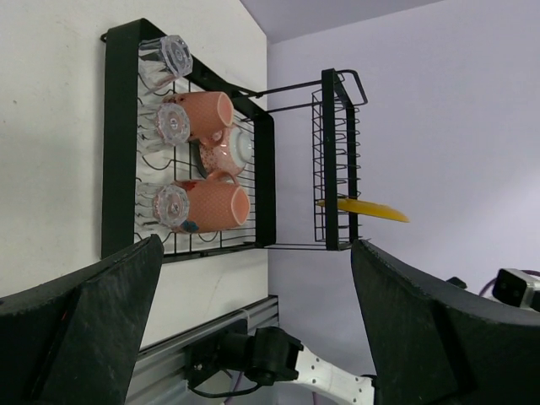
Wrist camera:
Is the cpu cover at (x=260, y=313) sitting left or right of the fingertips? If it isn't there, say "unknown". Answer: unknown
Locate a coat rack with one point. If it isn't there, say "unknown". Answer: unknown
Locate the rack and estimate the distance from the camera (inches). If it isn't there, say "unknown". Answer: (x=118, y=143), 14.5 inches
